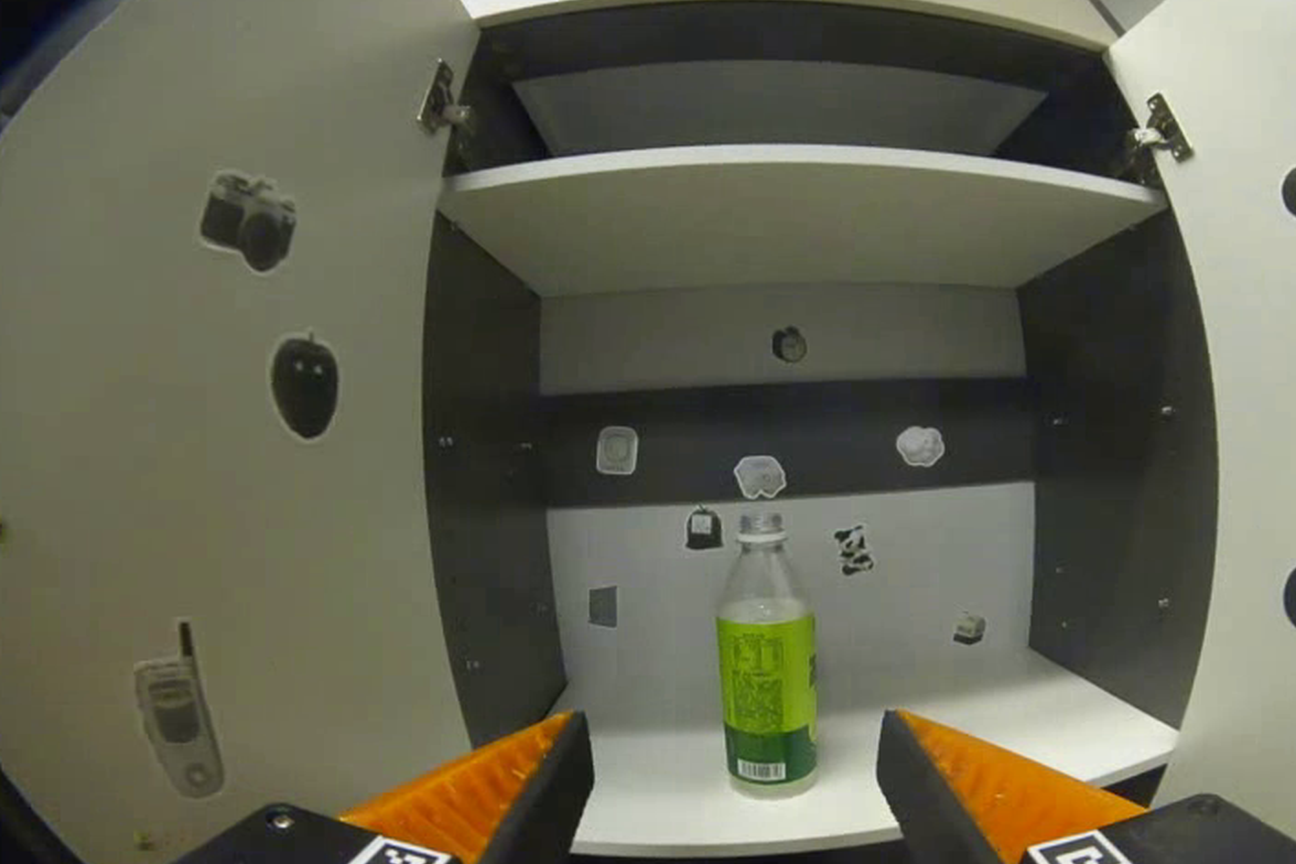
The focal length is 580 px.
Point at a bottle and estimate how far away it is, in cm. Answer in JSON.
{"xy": [762, 608], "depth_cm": 32.1}
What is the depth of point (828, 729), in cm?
42.6
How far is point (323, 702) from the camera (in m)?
0.15
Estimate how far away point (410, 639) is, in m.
0.23
